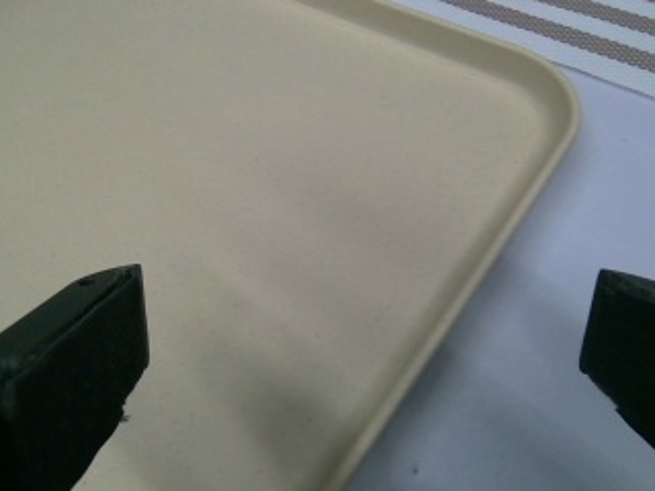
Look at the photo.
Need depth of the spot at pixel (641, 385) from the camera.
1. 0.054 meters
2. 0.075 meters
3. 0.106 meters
2
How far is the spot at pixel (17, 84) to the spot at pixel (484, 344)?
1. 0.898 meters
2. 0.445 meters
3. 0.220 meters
3
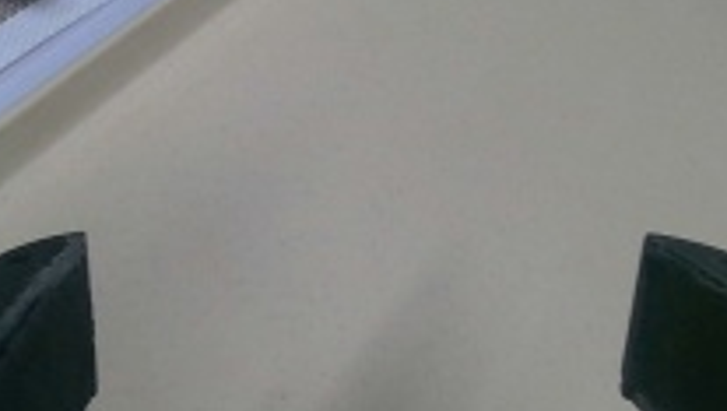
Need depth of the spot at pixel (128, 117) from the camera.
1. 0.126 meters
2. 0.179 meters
2
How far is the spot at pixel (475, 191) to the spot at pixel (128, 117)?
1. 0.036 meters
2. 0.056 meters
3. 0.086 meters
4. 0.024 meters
3
